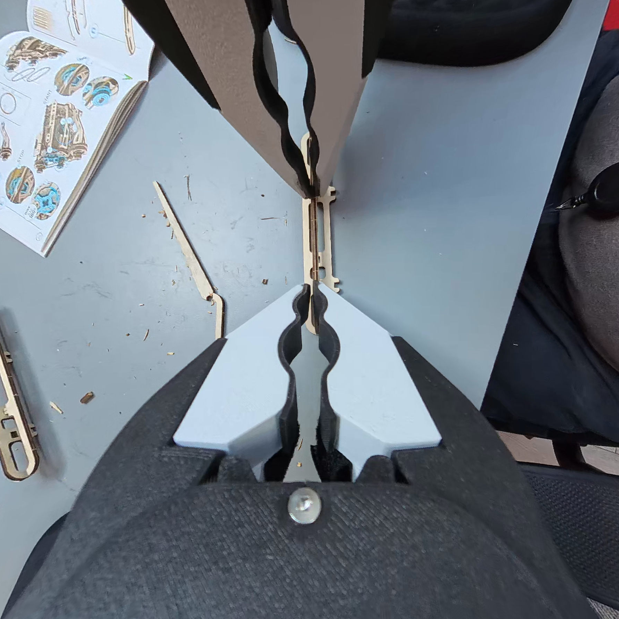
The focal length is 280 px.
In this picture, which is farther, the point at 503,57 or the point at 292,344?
the point at 503,57

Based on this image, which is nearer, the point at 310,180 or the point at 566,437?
the point at 310,180

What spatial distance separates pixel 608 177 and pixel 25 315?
41.8 centimetres

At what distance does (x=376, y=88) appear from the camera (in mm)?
177

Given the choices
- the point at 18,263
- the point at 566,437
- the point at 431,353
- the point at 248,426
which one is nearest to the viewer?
the point at 248,426

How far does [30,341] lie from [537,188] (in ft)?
1.11

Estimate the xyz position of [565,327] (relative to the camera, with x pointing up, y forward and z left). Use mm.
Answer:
(-16, 253, -235)

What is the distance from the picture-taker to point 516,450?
0.73 meters

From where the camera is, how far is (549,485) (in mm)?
215

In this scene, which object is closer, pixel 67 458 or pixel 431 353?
pixel 431 353

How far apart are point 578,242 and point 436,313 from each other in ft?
0.54

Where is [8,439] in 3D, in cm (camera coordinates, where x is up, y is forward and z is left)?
(-8.1, 17.8, 18.8)

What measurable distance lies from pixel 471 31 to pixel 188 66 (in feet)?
0.51

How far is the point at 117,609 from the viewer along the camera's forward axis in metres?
0.04

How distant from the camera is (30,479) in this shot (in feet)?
0.62

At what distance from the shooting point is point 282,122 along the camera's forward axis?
12.2 centimetres

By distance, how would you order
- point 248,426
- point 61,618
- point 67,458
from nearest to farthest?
point 61,618, point 248,426, point 67,458

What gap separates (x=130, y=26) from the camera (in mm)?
211

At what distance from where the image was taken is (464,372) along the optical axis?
146 millimetres

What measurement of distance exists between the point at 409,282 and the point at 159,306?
0.16 m

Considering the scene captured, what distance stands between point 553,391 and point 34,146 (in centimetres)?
48.7

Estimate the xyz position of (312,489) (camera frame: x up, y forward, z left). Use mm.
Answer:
(-34, 52, -1)

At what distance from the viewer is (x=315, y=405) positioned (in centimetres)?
15.9
